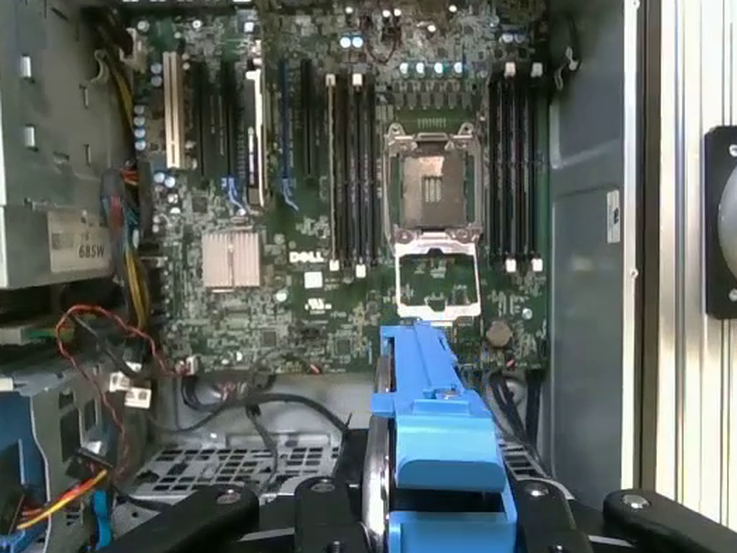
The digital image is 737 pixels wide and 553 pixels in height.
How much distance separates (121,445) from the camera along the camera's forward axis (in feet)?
1.282

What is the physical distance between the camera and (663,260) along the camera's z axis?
18.33 inches

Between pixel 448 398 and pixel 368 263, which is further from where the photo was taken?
pixel 368 263

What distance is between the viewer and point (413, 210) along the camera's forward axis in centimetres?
43.5

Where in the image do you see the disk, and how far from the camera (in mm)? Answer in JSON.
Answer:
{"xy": [437, 430], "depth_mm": 98}

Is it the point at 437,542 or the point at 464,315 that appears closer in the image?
the point at 437,542

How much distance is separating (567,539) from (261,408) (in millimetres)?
394

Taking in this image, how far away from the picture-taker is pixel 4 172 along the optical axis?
0.289 metres

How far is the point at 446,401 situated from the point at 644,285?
0.228 metres

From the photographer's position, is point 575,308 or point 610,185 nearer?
point 610,185

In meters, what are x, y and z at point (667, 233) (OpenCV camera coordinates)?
(0.254, -0.037, 0.463)

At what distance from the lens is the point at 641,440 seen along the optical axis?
0.977 feet

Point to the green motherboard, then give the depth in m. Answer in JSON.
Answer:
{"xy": [343, 150], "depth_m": 0.430}

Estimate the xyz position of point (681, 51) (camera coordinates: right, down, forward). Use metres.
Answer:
(0.258, -0.185, 0.448)

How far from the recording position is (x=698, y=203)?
46.1 cm

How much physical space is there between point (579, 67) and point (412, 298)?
0.207 m

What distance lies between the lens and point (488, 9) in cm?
42.7

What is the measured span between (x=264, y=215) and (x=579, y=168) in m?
0.237

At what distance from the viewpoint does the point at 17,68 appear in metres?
0.301
